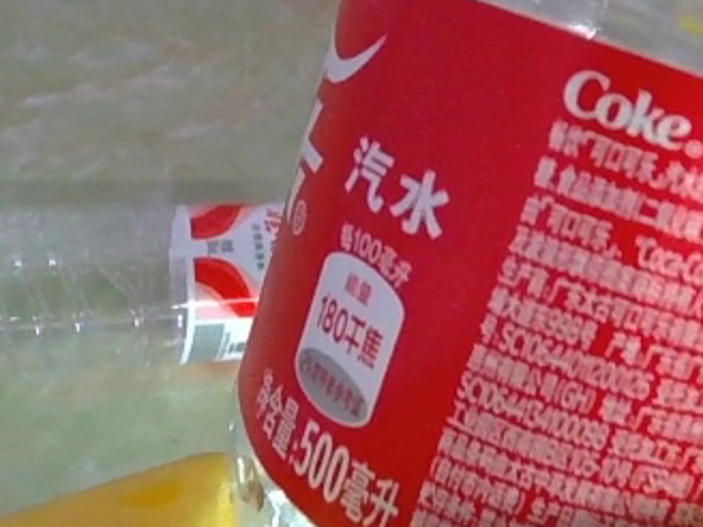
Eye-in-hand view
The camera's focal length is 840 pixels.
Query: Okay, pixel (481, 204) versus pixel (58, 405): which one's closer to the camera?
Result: pixel (481, 204)
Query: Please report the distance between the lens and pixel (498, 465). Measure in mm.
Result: 64
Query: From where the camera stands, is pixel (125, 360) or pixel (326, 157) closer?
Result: pixel (326, 157)
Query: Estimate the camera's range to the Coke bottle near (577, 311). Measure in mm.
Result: 60
